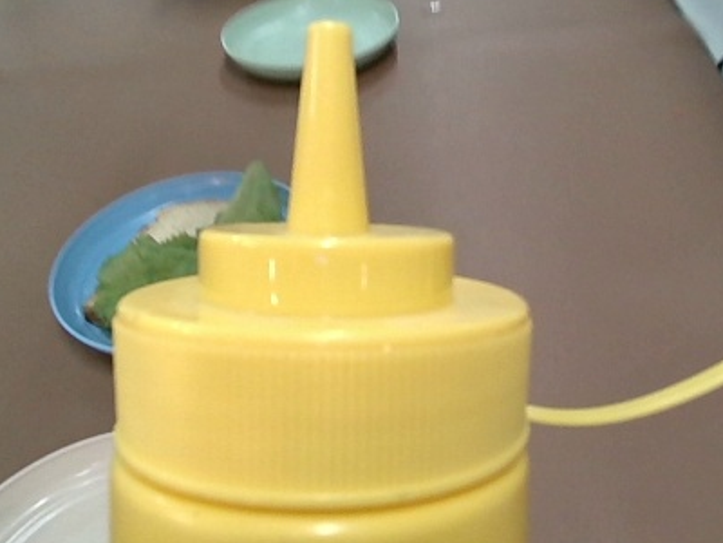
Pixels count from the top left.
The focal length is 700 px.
Give the range difference of the spot at pixel (x=456, y=104) relative to the blue plate located at (x=82, y=290). (in centimetres) Digits only.
Answer: 16.6
What's the straight distance from the bottle located at (x=319, y=453) over to the blue plate located at (x=82, y=290) in centimetres? Digits only.
Answer: 48.3
which of the bottle located at (x=319, y=453) and the spot at pixel (x=37, y=531) does the camera see from farther away
Answer: spot at pixel (x=37, y=531)
